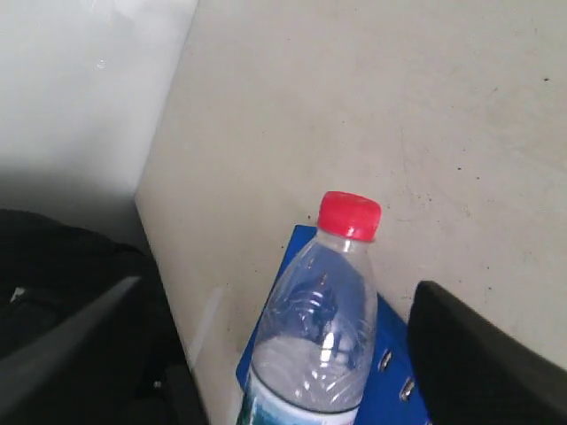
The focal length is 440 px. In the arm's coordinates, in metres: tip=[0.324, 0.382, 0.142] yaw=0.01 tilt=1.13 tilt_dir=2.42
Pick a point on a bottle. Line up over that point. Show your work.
Bottle: at (314, 347)
Spot straight below the gripper: (550, 321)
Gap right in the picture ~ -0.075 m
Gap up in the picture ~ -0.013 m
Picture right, in the arm's axes = (cos(yaw), sin(yaw)) = (cos(0.01), sin(0.01)) = (1.000, 0.010)
Picture up, in the arm's axes = (-sin(yaw), cos(yaw)) = (-0.010, 1.000)
Move = gap right * picture right + gap up * picture up = -0.075 * (1.000, 0.010) + (-0.013) * (-0.010, 1.000) = (-0.075, -0.014) m
Target = tip + move = (0.324, 0.382) + (-0.075, -0.014) = (0.249, 0.368) m
Distance to move = sqrt((-0.075)**2 + (-0.014)**2) = 0.076 m
Lined up to begin with (within 0.02 m)? 0.076 >= 0.02, so no
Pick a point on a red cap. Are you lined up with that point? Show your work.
Red cap: at (349, 216)
Spot straight below the gripper: (550, 321)
Gap right in the picture ~ -0.057 m
Gap up in the picture ~ 0.050 m
Picture right, in the arm's axes = (cos(yaw), sin(yaw)) = (cos(0.01), sin(0.01)) = (1.000, 0.010)
Picture up, in the arm's axes = (-sin(yaw), cos(yaw)) = (-0.010, 1.000)
Move = gap right * picture right + gap up * picture up = -0.057 * (1.000, 0.010) + 0.050 * (-0.010, 1.000) = (-0.058, 0.049) m
Target = tip + move = (0.324, 0.382) + (-0.058, 0.049) = (0.266, 0.431) m
Distance to move = sqrt((-0.058)**2 + 0.049**2) = 0.076 m
Lined up (within 0.02 m)? 0.076 >= 0.02, so no
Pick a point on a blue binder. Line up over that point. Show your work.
Blue binder: at (392, 402)
Spot straight below the gripper: (550, 321)
Gap right in the picture ~ -0.077 m
Gap up in the picture ~ -0.041 m
Picture right, in the arm's axes = (cos(yaw), sin(yaw)) = (cos(0.01), sin(0.01)) = (1.000, 0.010)
Picture up, in the arm's axes = (-sin(yaw), cos(yaw)) = (-0.010, 1.000)
Move = gap right * picture right + gap up * picture up = -0.077 * (1.000, 0.010) + (-0.041) * (-0.010, 1.000) = (-0.077, -0.042) m
Target = tip + move = (0.324, 0.382) + (-0.077, -0.042) = (0.247, 0.340) m
Distance to move = sqrt((-0.077)**2 + (-0.042)**2) = 0.088 m
Lined up to begin with (within 0.02 m)? 0.088 >= 0.02, so no
